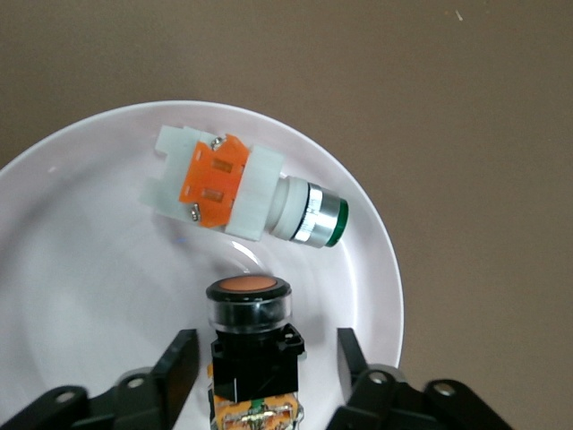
Prompt: to reach the white plate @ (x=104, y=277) do the jaws go right?
(A) Yes
(B) No
Response: B

Prompt: Up or down in my own frame, to aim at the white plate?
(A) down
(B) up
Response: B

Prompt: Need depth of the white plate from the camera.
(A) 143 millimeters
(B) 67 millimeters
Response: A

